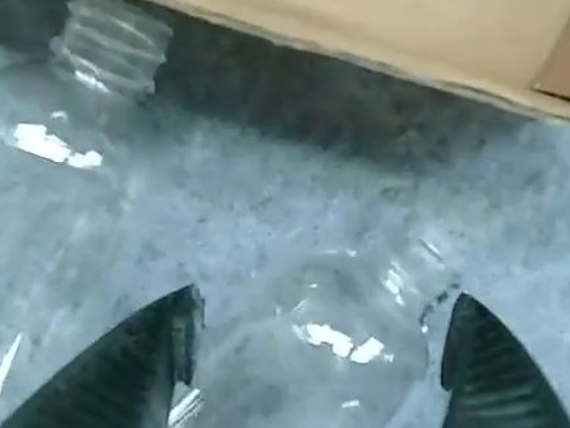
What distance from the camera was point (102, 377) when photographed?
9.7cm

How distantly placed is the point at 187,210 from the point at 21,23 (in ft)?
0.180

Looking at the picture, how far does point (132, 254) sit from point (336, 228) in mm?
49

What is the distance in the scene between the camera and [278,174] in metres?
0.134

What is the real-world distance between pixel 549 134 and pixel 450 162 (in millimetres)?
21

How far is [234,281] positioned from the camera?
14.2 cm

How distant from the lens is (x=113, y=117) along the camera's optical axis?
5.18 inches

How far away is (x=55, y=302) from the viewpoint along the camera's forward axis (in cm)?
14.4

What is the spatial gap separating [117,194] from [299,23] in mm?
57

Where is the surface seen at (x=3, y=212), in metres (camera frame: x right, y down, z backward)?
(-0.067, 0.000, -0.138)

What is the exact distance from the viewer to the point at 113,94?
128mm

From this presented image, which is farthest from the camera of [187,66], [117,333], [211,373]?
[211,373]

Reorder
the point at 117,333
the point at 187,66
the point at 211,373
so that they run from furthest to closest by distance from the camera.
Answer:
the point at 211,373 > the point at 187,66 > the point at 117,333

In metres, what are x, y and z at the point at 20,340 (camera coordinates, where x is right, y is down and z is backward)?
(-0.066, 0.032, -0.148)

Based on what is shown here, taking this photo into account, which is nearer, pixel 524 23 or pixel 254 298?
pixel 524 23

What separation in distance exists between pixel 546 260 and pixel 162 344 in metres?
0.087

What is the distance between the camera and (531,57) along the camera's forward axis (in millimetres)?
124

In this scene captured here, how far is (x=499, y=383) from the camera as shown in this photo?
0.098 m

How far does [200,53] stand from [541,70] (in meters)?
0.071

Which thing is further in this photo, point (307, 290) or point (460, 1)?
point (307, 290)

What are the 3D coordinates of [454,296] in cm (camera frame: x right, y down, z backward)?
(3.9, 1.9, -14.0)

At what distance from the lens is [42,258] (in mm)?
141
